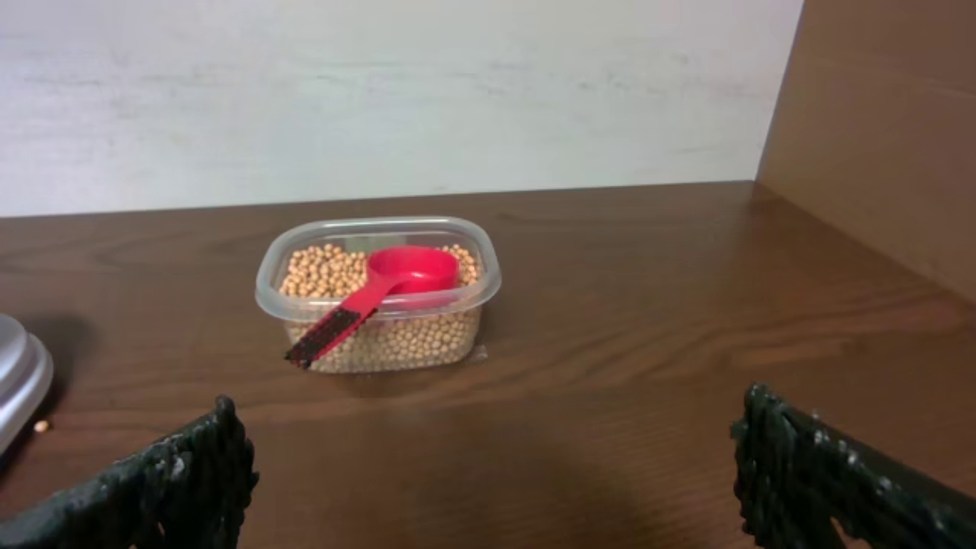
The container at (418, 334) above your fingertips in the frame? yes
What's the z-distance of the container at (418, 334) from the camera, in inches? 12.7
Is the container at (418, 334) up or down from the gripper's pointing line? down
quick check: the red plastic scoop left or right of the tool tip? left
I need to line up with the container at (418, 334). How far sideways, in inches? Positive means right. -1.7
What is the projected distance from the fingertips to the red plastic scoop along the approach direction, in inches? 10.1
